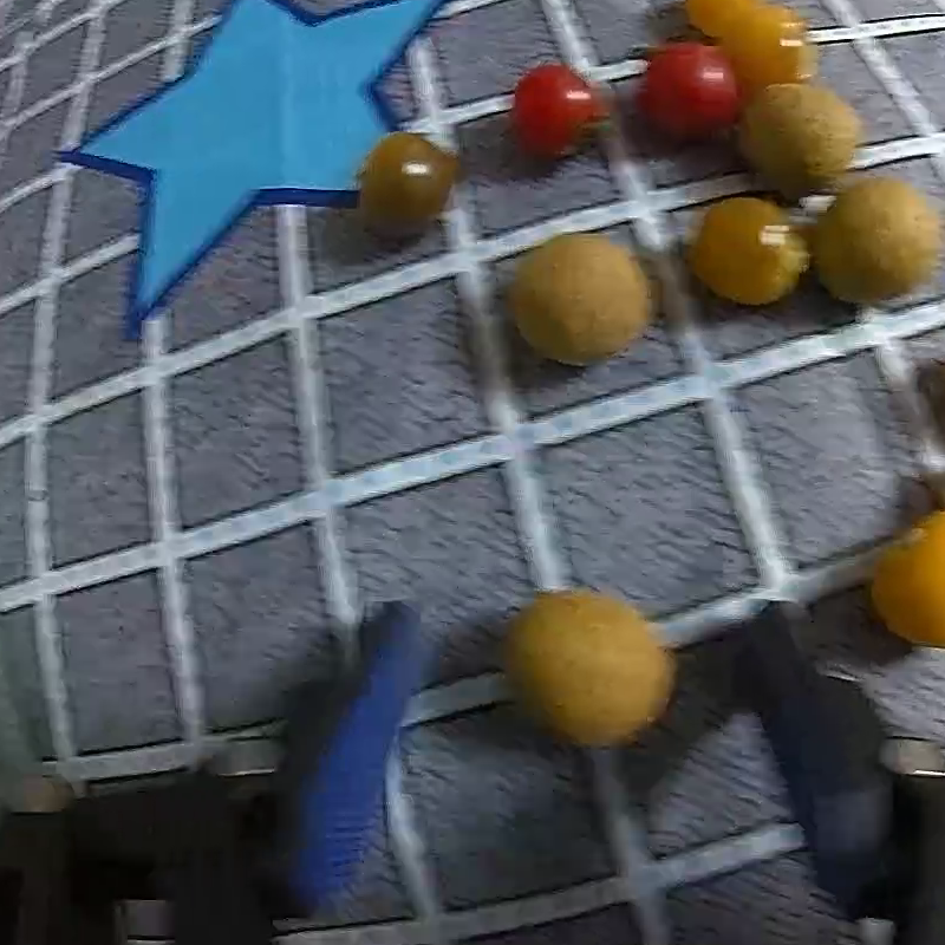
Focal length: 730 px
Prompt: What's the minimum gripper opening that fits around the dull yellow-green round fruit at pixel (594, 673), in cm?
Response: It's about 2.7 cm across.

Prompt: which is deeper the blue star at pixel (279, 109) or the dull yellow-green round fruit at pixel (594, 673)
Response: That's the blue star.

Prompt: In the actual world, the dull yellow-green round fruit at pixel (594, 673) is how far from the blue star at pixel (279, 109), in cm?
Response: ~16.4 cm

